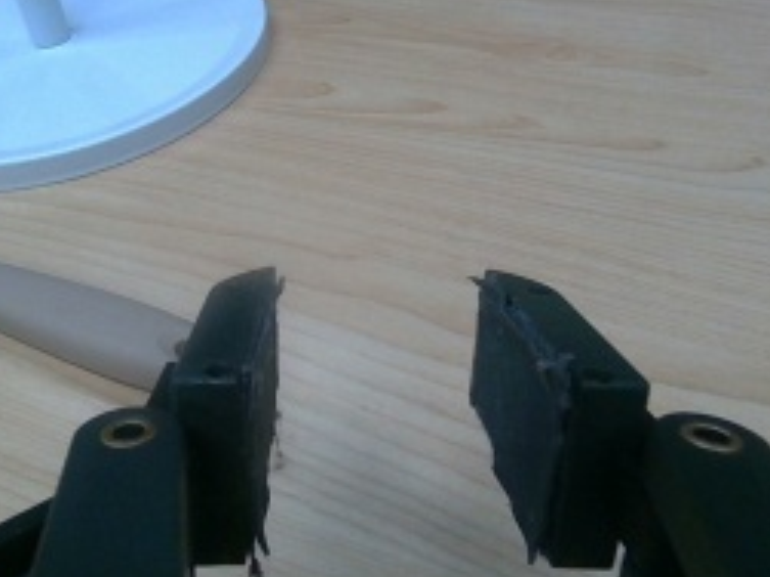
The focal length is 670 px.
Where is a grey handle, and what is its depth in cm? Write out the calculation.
Position in the image: (99, 329)
Endpoints: (26, 343), (51, 277)
Size in the image = sqrt((51 - 26)**2 + (343 - 277)**2) = 71 px
Real size ~ 2.2 cm
Distance = focal length * real size / size in the image = 670 * 2.2 / 71 = 20.8 cm
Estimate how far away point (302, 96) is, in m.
0.286
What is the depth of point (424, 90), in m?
0.282
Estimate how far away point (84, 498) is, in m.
0.063
